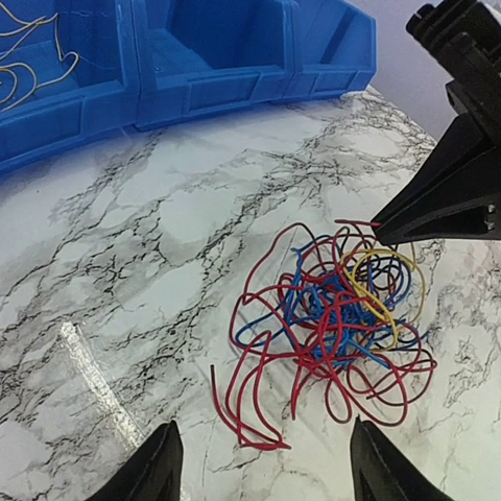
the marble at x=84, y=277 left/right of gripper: Left.
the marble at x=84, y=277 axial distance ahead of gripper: 10.3 cm.
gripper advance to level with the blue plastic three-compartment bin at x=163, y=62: 33.2 cm.
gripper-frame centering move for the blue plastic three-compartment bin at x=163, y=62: Left by 11.2 cm, then up by 14.2 cm.
